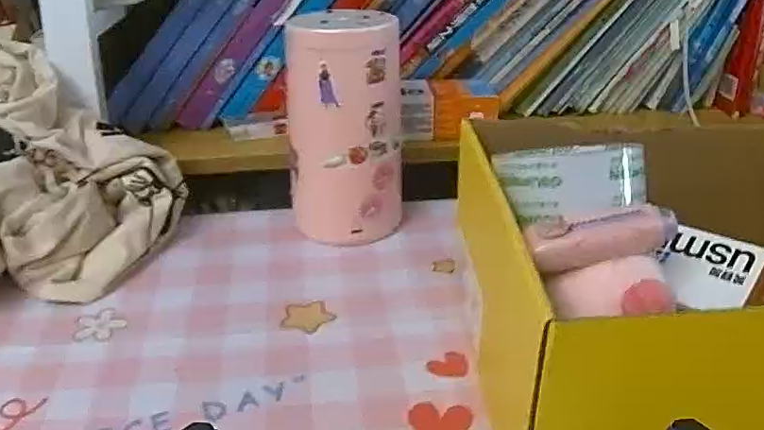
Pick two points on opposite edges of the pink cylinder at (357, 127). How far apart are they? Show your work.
Real size ≈ 8.2 cm
Opposite edges: (288, 129), (399, 126)
Apparent size = √((399 - 288)² + (129 - 126)²) = 111 px
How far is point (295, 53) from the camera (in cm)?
47.6
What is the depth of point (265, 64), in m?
0.61
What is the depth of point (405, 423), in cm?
37.4
